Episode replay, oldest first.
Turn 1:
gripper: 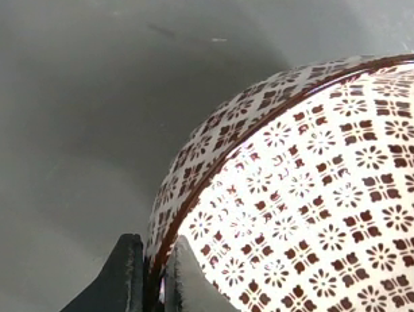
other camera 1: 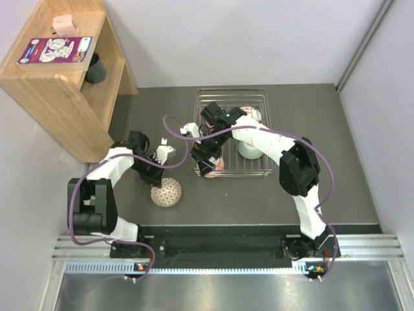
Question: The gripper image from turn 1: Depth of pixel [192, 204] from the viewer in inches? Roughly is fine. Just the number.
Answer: 4

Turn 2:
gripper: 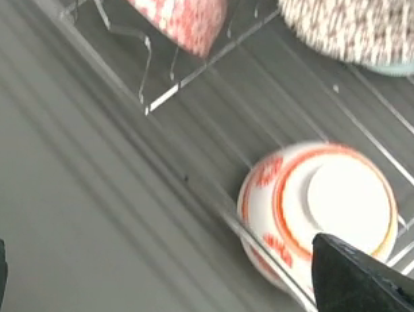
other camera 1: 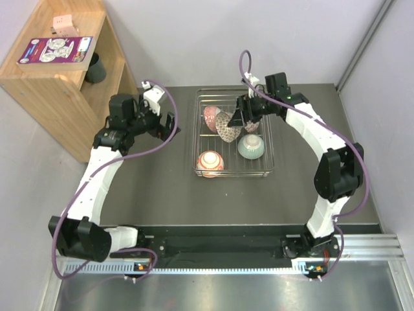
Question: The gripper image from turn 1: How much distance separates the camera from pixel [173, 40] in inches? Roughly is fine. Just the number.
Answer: 6

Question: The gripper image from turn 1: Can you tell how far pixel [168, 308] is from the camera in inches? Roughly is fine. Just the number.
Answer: 4

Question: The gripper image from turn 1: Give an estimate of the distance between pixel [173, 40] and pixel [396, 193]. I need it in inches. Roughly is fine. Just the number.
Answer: 3

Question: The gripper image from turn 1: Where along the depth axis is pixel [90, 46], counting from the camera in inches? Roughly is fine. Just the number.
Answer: 6

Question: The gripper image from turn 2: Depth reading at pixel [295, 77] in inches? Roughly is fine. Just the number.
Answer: 18

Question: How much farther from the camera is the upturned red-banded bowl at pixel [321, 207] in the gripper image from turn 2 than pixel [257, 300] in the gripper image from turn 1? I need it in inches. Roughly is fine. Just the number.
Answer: 6

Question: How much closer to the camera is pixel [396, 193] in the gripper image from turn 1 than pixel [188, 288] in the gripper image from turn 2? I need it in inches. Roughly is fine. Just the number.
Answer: 9

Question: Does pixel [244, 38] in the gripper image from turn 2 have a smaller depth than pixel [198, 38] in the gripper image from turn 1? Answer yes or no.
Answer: no

